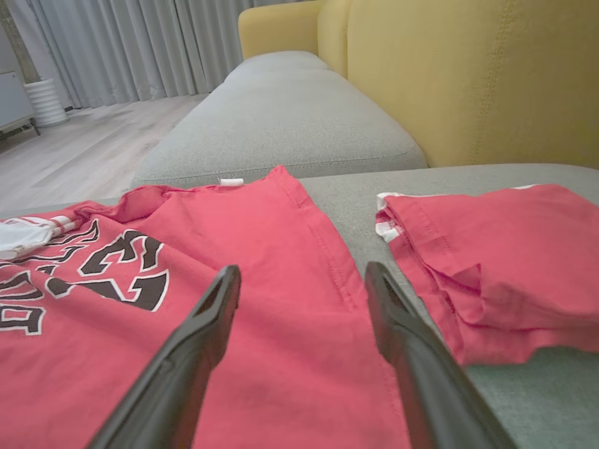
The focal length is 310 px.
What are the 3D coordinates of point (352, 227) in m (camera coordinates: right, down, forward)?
(0.045, 0.003, 0.262)

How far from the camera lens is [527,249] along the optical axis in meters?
0.165

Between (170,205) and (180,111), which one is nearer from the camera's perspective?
(170,205)

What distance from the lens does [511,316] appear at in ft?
0.459

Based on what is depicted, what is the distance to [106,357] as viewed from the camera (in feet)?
0.548

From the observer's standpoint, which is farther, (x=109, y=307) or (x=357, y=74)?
(x=357, y=74)

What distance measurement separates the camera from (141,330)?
0.576 feet

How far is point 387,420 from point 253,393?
6.2 centimetres

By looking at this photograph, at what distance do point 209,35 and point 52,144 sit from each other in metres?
1.850

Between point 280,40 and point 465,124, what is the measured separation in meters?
2.379

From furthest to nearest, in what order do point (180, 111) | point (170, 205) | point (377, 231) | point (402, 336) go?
point (180, 111), point (170, 205), point (377, 231), point (402, 336)

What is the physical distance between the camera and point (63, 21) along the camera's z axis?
3001mm

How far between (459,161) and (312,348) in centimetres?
48.9

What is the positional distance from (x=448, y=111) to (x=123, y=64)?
368.8cm

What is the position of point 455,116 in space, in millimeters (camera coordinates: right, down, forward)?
(256, -177, 518)

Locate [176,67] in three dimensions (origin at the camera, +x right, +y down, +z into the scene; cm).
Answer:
(-126.7, -162.3, 328.9)

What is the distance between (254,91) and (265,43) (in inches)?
73.06

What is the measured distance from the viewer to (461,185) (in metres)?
0.332

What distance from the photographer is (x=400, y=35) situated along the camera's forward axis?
0.733 metres

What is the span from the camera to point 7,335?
0.596 ft

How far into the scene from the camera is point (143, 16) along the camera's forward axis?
3.053 meters

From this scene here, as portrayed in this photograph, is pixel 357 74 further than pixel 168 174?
Yes

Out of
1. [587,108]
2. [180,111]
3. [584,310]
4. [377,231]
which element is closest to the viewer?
[584,310]
